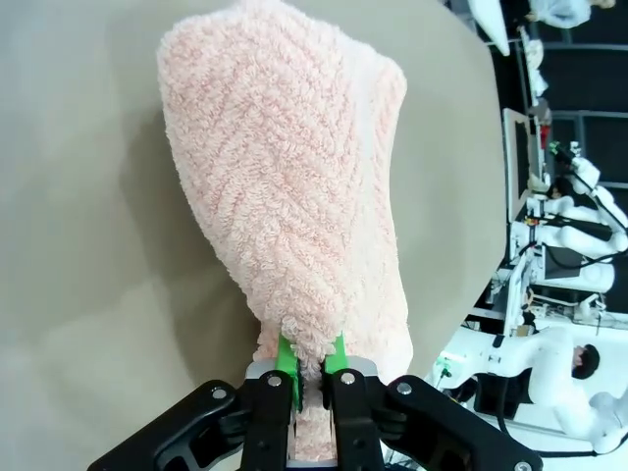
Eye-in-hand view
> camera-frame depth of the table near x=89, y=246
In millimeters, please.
About 149 millimetres
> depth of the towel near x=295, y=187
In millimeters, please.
About 115 millimetres
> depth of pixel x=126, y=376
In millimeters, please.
About 166 millimetres
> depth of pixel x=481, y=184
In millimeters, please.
About 677 millimetres
